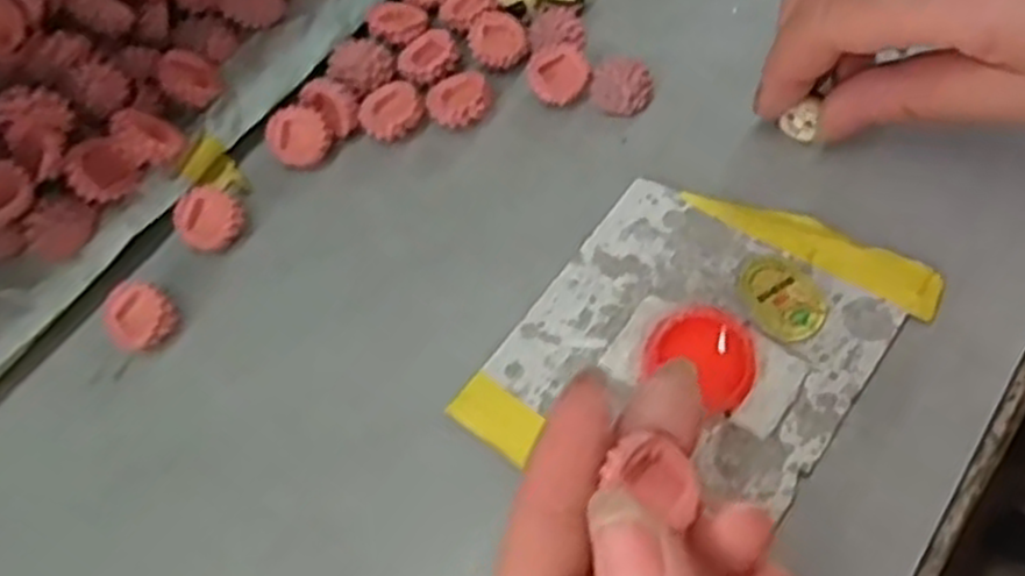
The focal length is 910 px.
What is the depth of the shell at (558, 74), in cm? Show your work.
Endpoints: (526, 72), (591, 72)
True span: about 2.1 cm
Span in pixels = 591 - 526 = 65 px
Distance from the camera = focal length * true span / span in pixels = 910 * 2.1 / 65 = 29.4 cm
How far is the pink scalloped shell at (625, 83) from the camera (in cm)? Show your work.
Endpoints: (589, 87), (653, 87)
True span: about 2.1 cm
Span in pixels = 653 - 589 = 64 px
Distance from the camera = focal length * true span / span in pixels = 910 * 2.1 / 64 = 29.9 cm
